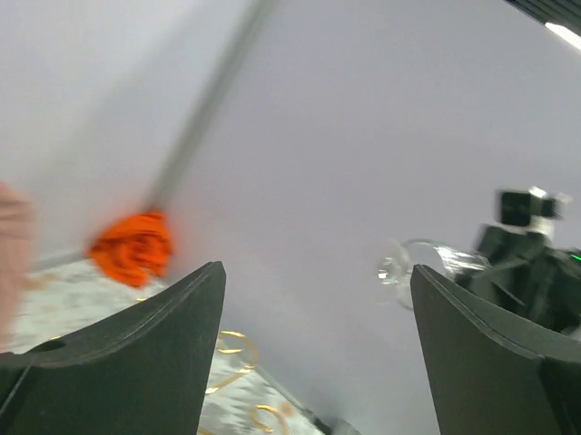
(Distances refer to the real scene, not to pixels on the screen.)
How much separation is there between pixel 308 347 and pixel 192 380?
0.905m

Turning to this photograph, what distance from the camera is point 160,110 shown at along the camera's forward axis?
880 mm

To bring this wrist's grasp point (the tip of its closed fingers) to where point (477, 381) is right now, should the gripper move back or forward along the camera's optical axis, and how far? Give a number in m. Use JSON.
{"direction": "back", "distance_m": 0.065}

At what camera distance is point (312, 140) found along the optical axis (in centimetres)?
89.0

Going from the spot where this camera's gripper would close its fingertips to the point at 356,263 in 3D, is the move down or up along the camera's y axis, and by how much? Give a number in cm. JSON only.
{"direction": "down", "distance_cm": 8.6}

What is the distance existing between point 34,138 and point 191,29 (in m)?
0.353

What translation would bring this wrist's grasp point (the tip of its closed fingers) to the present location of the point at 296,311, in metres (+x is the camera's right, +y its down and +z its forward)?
(0.005, 0.213, 0.821)

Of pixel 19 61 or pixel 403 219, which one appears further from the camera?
pixel 403 219

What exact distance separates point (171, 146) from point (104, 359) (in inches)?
38.89

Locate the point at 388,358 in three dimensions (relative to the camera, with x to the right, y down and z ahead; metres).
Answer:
(0.232, 0.332, 0.893)

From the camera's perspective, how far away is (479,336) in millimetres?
81

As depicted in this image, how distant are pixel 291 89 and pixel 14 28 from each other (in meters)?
0.504

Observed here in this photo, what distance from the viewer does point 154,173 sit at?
1.023 meters

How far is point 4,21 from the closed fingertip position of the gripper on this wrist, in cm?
61.2

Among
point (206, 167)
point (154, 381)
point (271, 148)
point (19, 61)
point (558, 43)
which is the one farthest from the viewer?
point (206, 167)

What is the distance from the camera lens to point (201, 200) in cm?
103.3

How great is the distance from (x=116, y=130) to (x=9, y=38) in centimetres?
27.1

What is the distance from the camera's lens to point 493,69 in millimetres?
723

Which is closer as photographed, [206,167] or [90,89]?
[90,89]

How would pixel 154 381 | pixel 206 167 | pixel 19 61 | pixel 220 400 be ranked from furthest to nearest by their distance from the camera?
1. pixel 206 167
2. pixel 220 400
3. pixel 19 61
4. pixel 154 381

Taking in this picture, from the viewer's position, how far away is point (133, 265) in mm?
991

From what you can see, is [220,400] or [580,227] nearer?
[580,227]

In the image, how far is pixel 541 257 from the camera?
1.191 feet

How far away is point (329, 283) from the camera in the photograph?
3.035ft

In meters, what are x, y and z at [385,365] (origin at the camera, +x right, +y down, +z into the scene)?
(0.225, 0.351, 0.899)

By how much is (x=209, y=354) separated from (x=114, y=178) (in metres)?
0.874

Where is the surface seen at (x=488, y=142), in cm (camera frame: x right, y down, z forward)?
(39.6, -15.0, 74.4)
